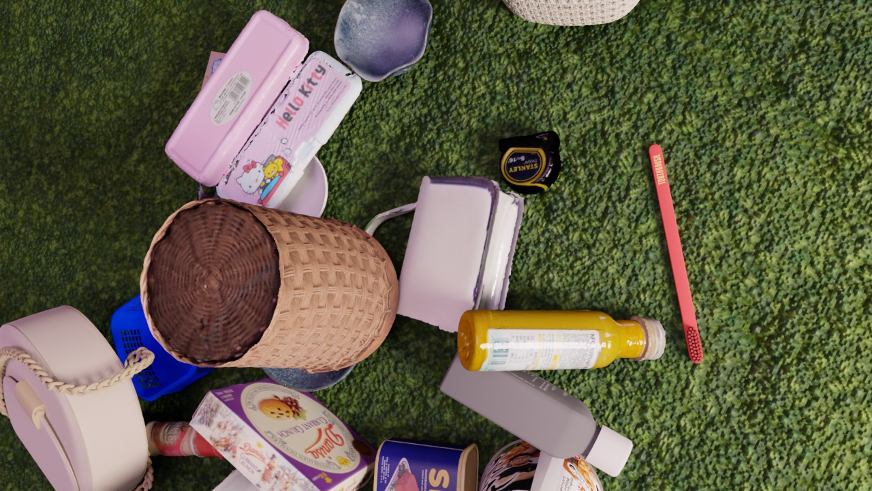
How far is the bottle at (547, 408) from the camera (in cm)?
58.5
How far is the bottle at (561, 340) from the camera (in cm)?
56.2
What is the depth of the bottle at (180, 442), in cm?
71.2
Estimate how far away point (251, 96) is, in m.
0.67
